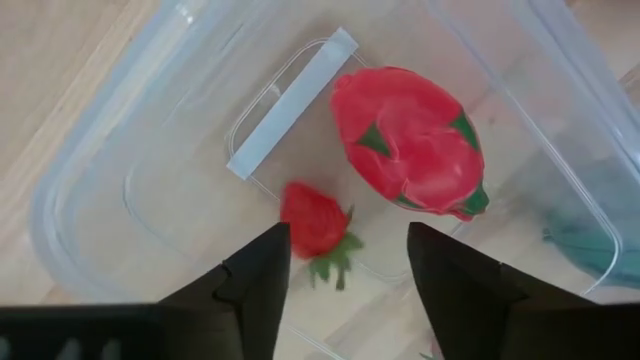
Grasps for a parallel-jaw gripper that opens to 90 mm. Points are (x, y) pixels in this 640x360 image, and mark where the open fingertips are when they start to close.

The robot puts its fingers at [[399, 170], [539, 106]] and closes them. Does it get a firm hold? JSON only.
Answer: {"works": false, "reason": "finger_hits_object"}

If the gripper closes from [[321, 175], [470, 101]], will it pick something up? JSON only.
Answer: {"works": true}

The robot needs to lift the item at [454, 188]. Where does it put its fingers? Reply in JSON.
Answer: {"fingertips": [[326, 175], [467, 109]]}

